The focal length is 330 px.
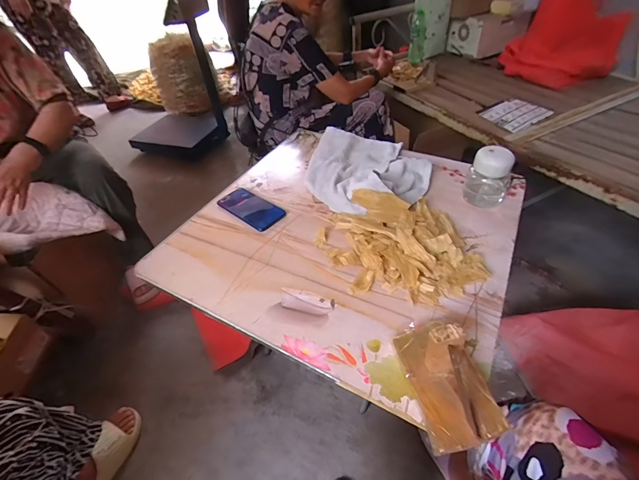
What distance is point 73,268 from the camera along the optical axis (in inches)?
37.45

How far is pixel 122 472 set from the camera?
779mm

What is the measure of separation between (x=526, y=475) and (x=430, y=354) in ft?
0.632

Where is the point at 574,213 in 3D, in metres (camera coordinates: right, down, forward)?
(0.789, -0.082, 1.010)

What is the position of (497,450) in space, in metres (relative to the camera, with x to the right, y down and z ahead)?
(0.252, 0.298, 0.462)

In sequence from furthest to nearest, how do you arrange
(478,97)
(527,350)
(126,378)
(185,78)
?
(185,78) > (478,97) > (126,378) > (527,350)

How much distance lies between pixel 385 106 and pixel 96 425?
1.185 m

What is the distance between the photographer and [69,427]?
62.7cm

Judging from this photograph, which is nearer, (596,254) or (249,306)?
(249,306)

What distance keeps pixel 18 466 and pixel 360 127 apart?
1.177 m

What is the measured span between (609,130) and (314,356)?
0.909m

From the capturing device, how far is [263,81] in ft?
3.547

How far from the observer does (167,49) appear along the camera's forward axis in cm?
181.1

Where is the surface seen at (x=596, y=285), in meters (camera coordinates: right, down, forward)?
(0.812, 0.132, 0.958)

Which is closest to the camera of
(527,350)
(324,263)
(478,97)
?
(324,263)

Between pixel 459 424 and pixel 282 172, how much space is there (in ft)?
1.980

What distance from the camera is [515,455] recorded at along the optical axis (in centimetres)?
41.7

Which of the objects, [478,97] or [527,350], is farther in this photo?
[478,97]

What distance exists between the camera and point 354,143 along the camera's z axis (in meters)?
0.836

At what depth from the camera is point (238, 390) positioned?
88.3 centimetres

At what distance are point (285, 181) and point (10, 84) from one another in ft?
2.674

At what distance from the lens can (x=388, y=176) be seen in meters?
0.682

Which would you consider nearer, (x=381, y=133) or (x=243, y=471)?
(x=243, y=471)
